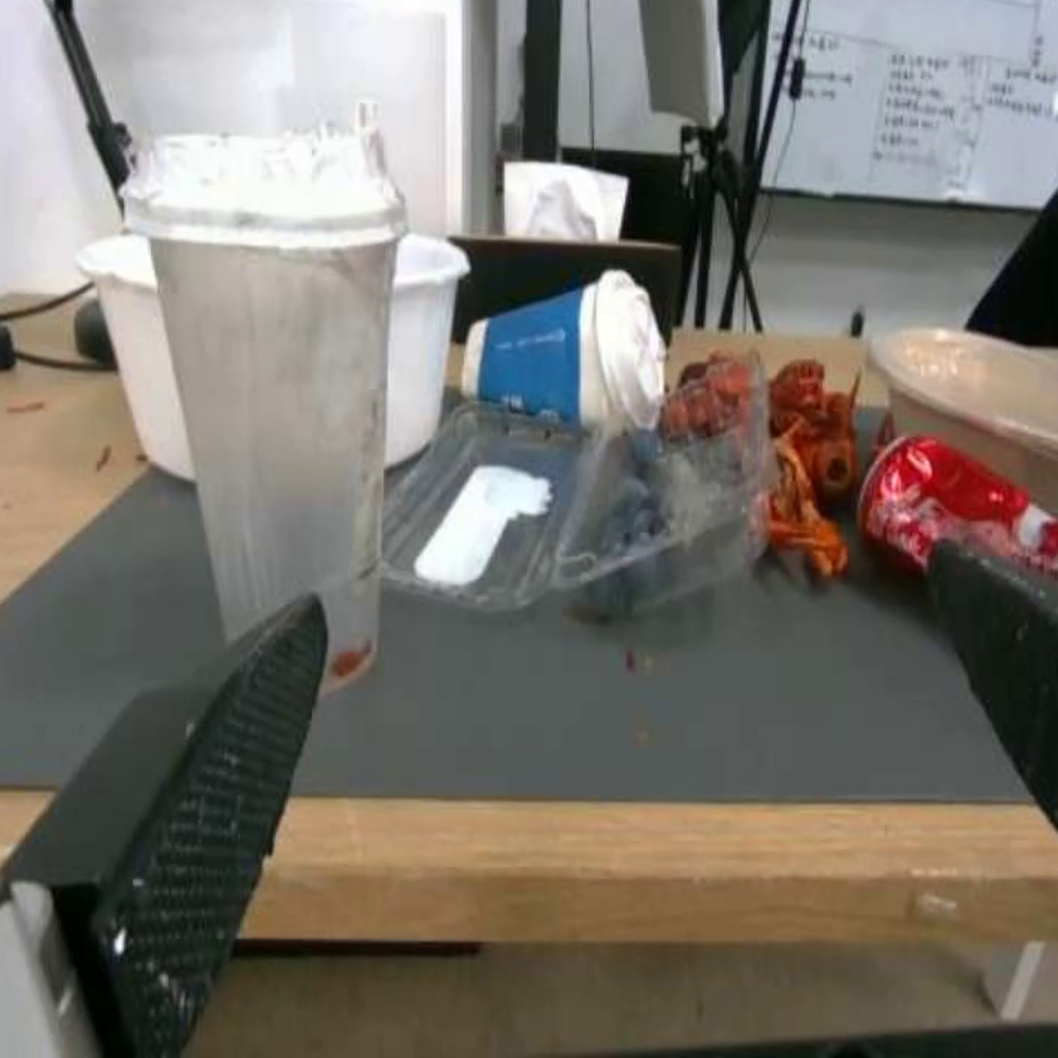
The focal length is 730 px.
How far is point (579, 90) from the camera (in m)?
2.51
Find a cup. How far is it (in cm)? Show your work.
Position in the image: (579, 354)
Opposite edges: (478, 322), (663, 361)
Apparent size = √((663 - 478)² + (361 - 322)²) = 189 px
Real size ≈ 13.8 cm
Distance = focal length × real size / apparent size = 730 × 13.8 / 189 = 53.3 cm
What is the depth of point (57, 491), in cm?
40.7
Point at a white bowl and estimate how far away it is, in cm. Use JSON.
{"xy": [1027, 440], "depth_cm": 33.6}
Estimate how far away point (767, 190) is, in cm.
255.0
